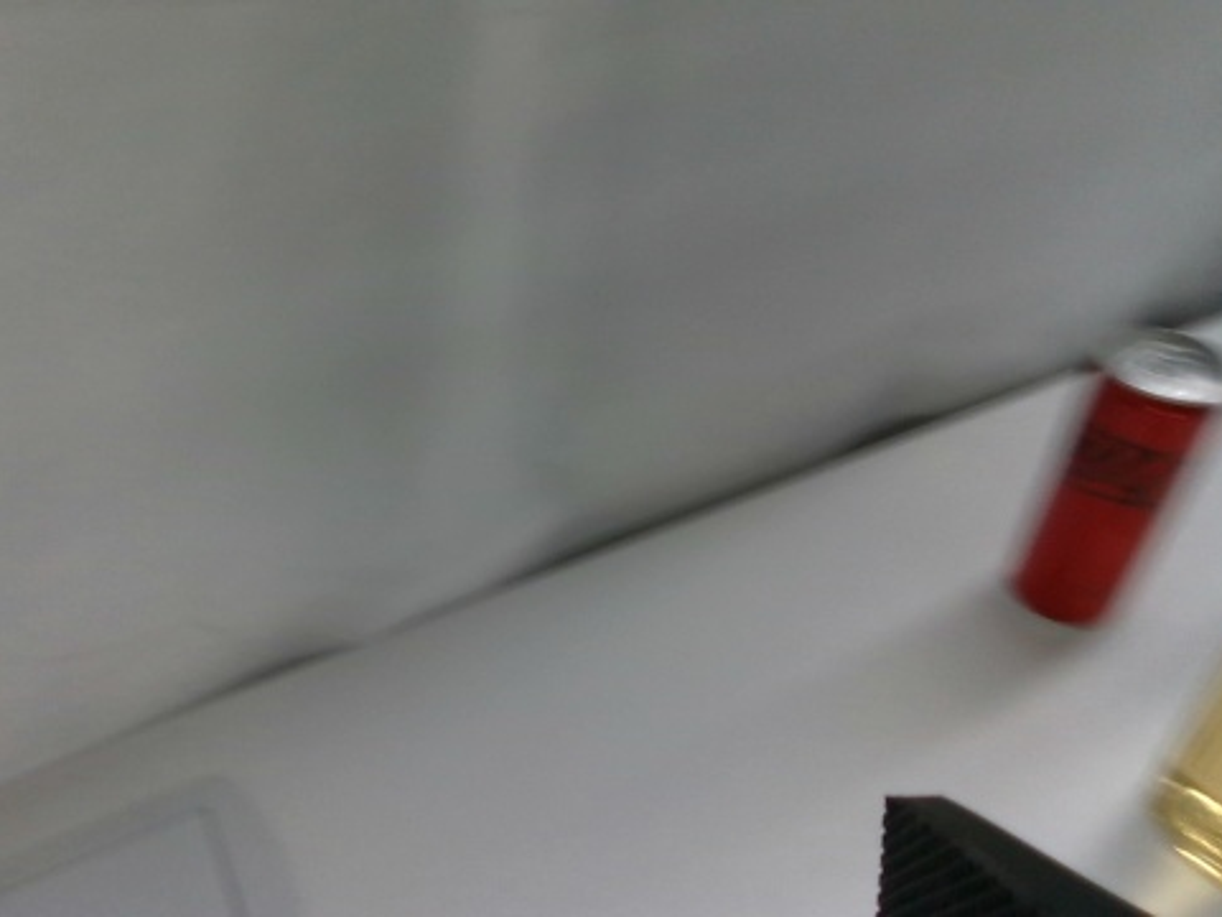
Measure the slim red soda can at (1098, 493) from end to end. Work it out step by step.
Actual size ≈ 13.8 cm
Opposite edges: (1029, 608), (1192, 340)
Size in the image = √((1192 − 1029)² + (608 − 340)²) = 314 px
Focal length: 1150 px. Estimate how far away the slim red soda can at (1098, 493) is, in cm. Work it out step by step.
Depth = focal length × actual size ÷ size in the image = 1150 × 13.8 ÷ 314 = 50.5 cm
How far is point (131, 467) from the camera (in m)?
0.43
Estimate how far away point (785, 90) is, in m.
0.46
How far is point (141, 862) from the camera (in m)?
0.48
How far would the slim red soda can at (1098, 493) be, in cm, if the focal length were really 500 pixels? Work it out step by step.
Depth = focal length × actual size ÷ size in the image = 500 × 13.8 ÷ 314 = 22.0 cm
